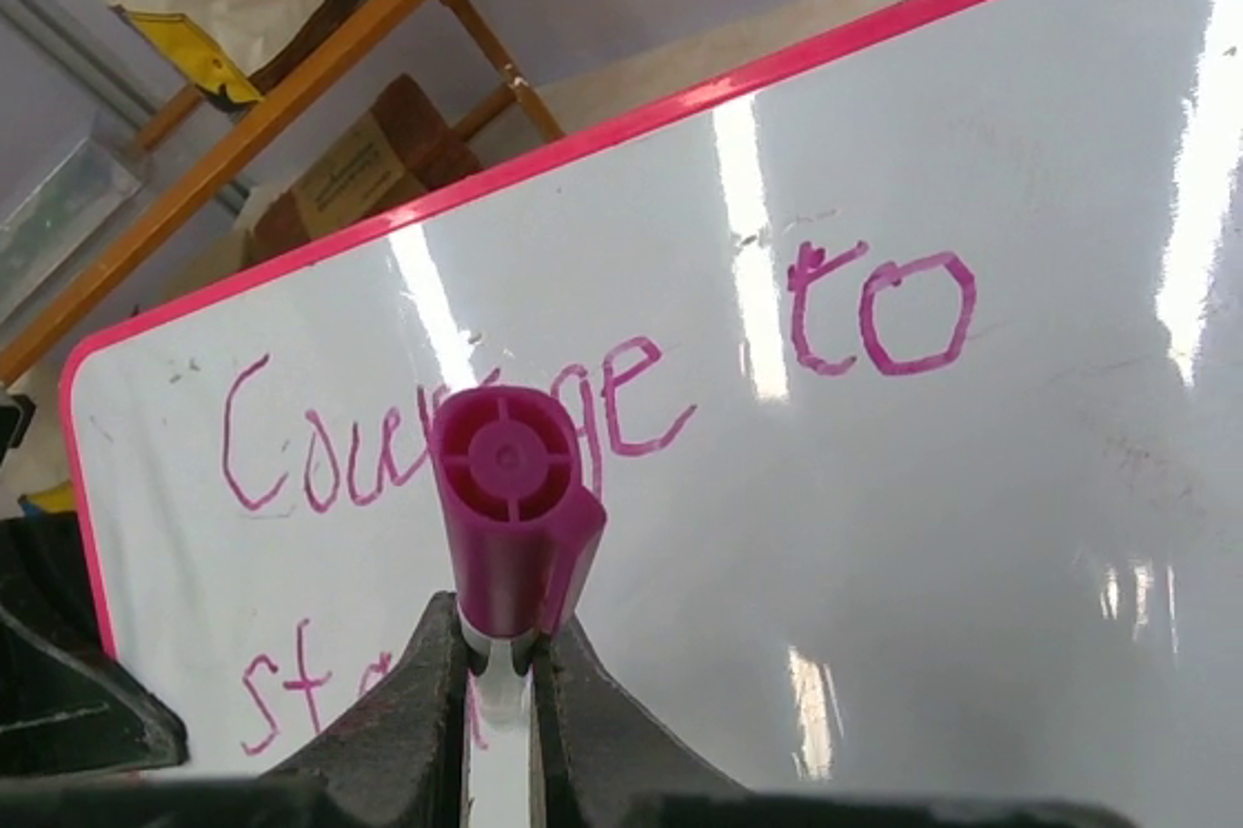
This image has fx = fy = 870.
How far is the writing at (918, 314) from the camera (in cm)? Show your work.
Actual size ≈ 2.1 cm
Edge pixels: (909, 262), (929, 372)
Apparent size = √((929 - 909)² + (372 - 262)²) = 112 px
Distance = focal length · actual size / apparent size = 870 · 2.1 / 112 = 16.3 cm
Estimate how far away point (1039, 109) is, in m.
0.154
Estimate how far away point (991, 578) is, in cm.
16.4
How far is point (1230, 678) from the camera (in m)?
0.146
